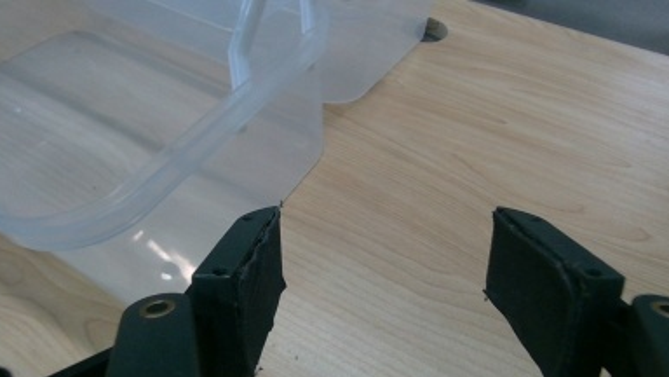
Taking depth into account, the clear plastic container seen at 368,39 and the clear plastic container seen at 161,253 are 0.220 metres apart.
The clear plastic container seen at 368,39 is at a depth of 0.302 metres.
